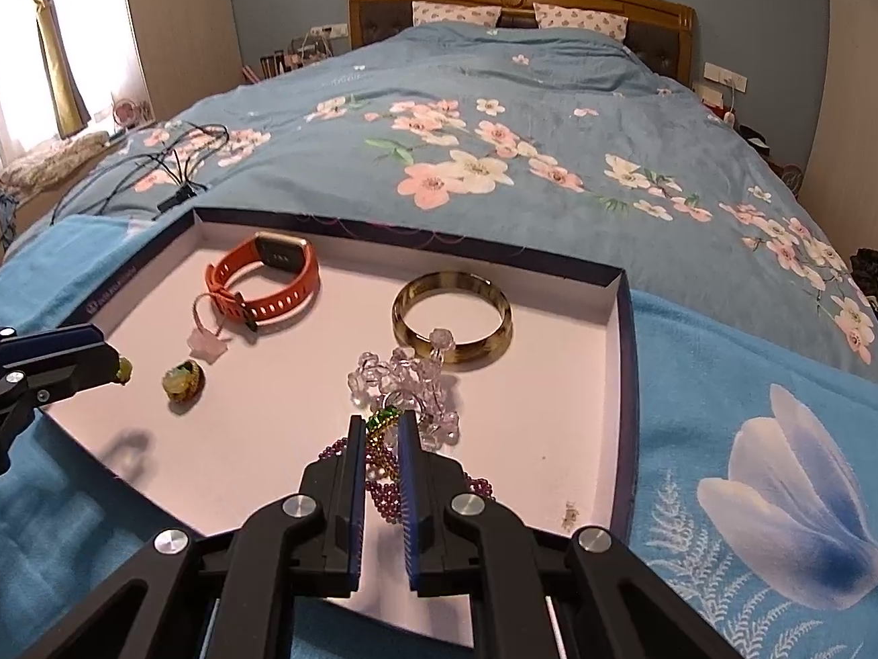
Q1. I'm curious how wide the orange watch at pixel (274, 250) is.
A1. 6.5 centimetres.

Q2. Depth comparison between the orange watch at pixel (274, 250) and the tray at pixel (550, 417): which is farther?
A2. The orange watch.

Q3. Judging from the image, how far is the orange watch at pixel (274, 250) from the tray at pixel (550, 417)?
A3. 18.3 centimetres.

